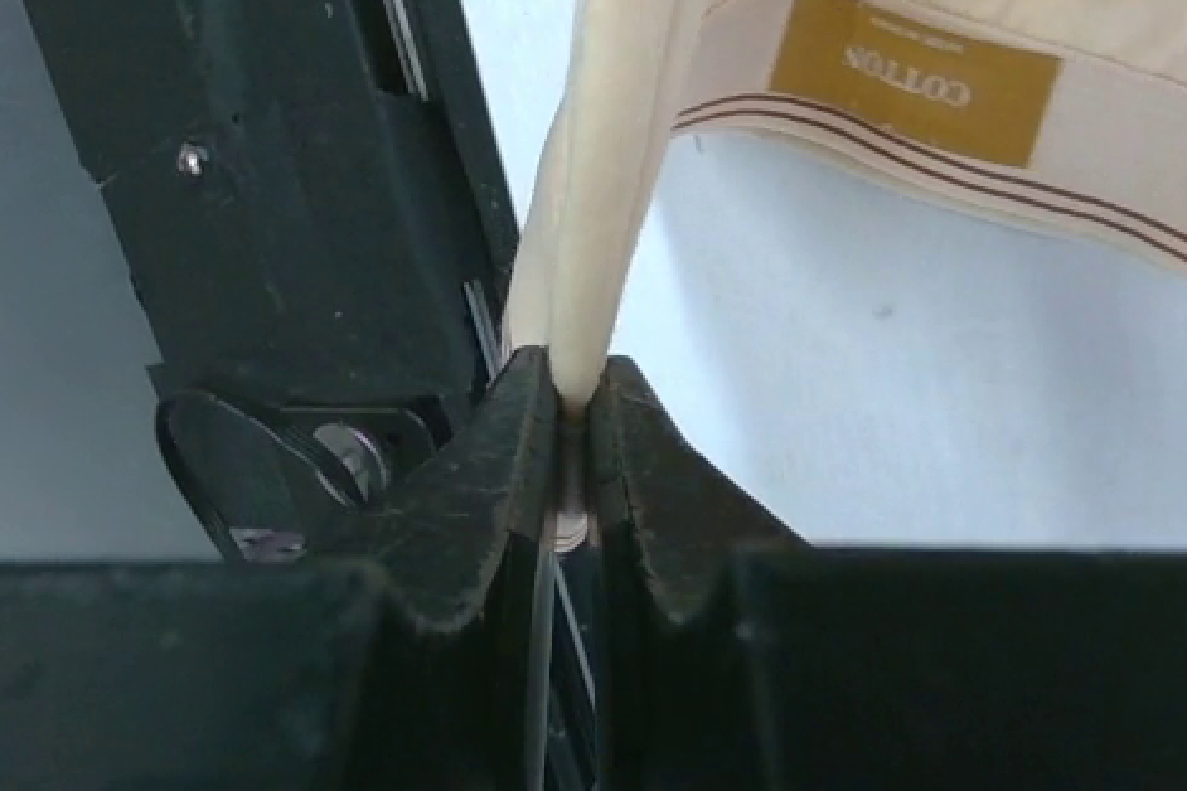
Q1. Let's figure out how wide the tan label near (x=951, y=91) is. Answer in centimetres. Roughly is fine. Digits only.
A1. 2

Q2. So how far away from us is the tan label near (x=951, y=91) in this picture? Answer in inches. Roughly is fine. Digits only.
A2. 9

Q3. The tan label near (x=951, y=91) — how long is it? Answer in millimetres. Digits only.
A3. 53

